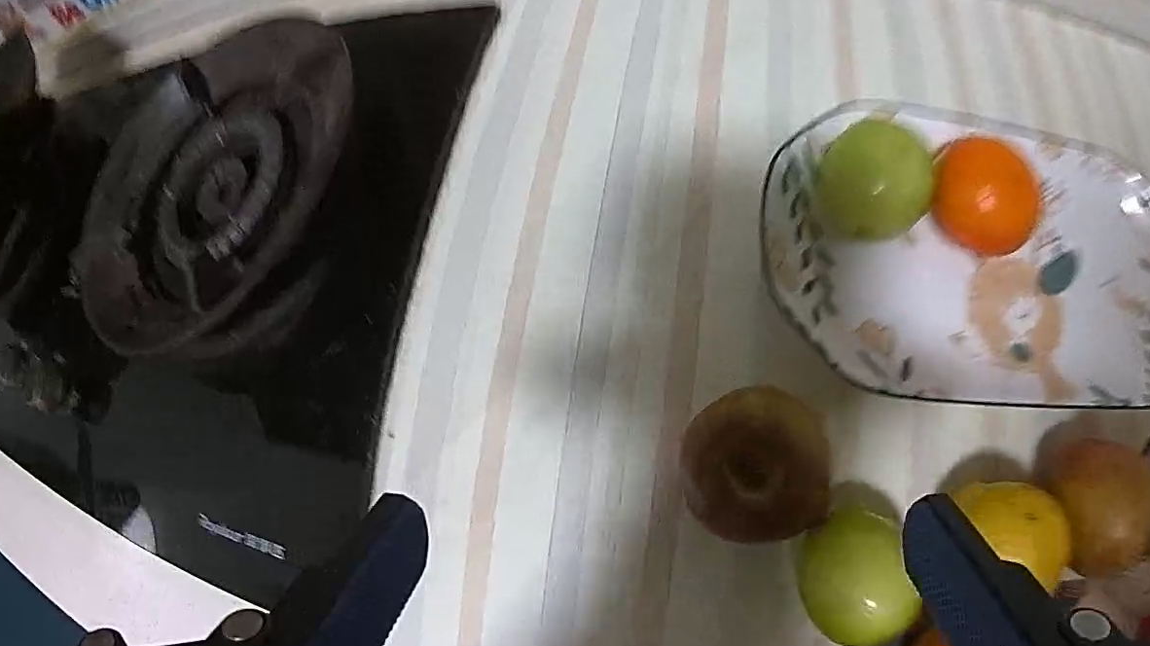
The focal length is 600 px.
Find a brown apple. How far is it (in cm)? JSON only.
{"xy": [755, 466], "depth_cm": 21.0}
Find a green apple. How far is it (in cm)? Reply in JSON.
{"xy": [873, 176], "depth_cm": 24.1}
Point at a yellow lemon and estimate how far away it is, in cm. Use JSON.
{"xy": [1018, 529], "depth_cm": 19.5}
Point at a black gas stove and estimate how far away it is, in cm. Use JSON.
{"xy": [209, 208], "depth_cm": 29.8}
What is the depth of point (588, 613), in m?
0.245
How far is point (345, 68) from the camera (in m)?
0.279
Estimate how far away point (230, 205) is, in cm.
29.7
